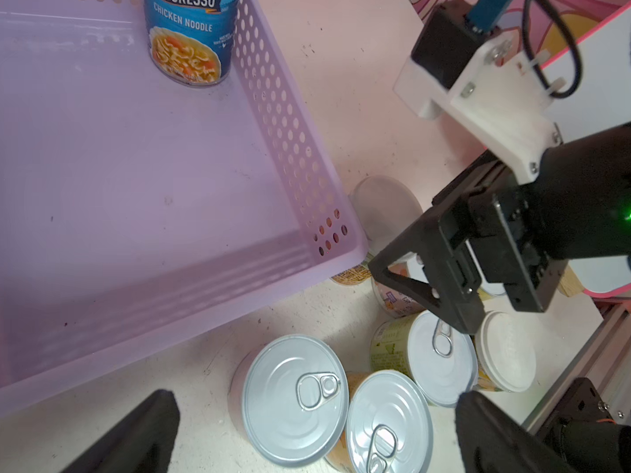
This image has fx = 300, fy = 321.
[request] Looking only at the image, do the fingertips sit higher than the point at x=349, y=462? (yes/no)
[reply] Yes
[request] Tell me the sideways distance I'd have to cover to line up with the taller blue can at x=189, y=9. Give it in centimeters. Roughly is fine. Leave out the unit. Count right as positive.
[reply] -11
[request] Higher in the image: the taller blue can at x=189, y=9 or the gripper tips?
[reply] The taller blue can at x=189, y=9
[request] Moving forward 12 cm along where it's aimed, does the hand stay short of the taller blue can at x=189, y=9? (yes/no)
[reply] Yes
